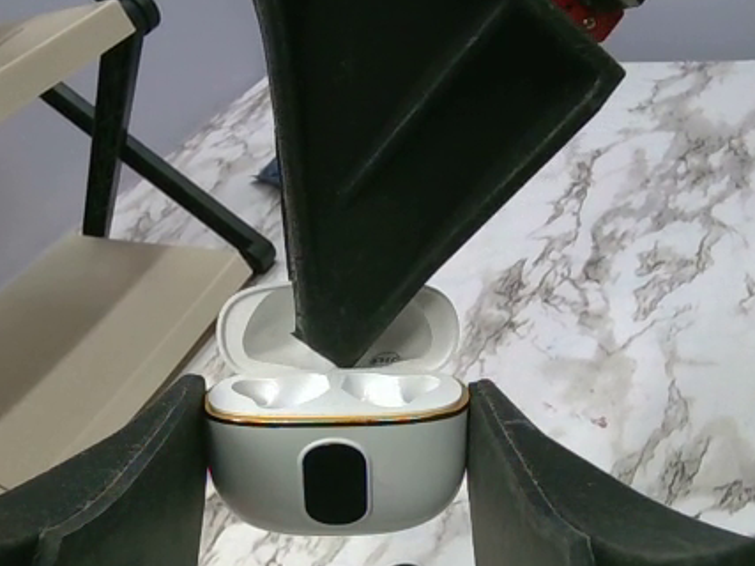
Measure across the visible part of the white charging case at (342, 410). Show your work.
True span ~ 5.0 cm
Edge pixels: (205, 405), (465, 415)
Span in the image = sqrt((465 - 205)**2 + (415 - 405)**2) = 260 px
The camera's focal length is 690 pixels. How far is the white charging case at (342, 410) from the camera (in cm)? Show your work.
Distance from the camera = focal length * true span / span in the image = 690 * 5.0 / 260 = 13.3 cm
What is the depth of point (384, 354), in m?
0.162
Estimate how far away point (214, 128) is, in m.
0.842
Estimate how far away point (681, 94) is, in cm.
59.2
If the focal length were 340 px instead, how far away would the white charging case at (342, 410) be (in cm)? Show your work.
Distance from the camera = focal length * true span / span in the image = 340 * 5.0 / 260 = 6.5 cm
